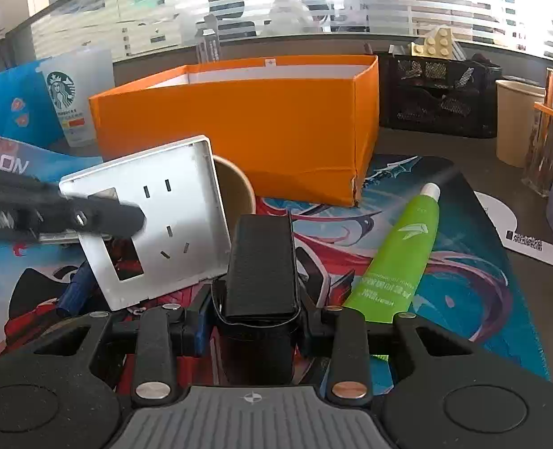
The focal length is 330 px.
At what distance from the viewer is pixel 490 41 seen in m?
0.40

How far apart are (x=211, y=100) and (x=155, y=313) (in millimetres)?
208

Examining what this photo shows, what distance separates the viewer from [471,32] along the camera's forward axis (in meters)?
0.40

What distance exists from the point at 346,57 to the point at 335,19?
166 millimetres

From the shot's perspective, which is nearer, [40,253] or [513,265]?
[513,265]

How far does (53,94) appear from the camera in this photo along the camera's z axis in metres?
0.46

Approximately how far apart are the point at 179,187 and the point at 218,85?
120 millimetres

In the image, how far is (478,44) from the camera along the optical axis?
40.6 centimetres

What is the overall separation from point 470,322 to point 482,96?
1.166 ft

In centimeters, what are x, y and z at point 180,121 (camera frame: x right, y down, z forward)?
(-8.4, -9.1, 27.7)

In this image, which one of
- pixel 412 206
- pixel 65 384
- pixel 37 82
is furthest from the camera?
pixel 37 82

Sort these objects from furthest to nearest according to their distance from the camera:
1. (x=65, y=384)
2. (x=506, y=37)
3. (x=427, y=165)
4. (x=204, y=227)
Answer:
(x=506, y=37), (x=427, y=165), (x=204, y=227), (x=65, y=384)

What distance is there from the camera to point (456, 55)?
421 mm

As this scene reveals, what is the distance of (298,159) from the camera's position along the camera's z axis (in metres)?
0.26

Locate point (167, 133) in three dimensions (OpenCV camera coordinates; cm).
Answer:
(-10.0, -8.4, 29.0)

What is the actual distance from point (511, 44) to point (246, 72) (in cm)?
44.1

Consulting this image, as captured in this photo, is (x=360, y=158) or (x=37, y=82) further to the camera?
(x=37, y=82)

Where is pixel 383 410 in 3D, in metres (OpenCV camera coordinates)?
(0.019, 0.033, 0.050)

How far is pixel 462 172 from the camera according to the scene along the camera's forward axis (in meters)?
0.31

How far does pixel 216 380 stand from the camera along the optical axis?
0.14m

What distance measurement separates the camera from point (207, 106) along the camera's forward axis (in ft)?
0.85

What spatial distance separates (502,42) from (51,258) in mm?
665

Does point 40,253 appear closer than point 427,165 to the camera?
Yes
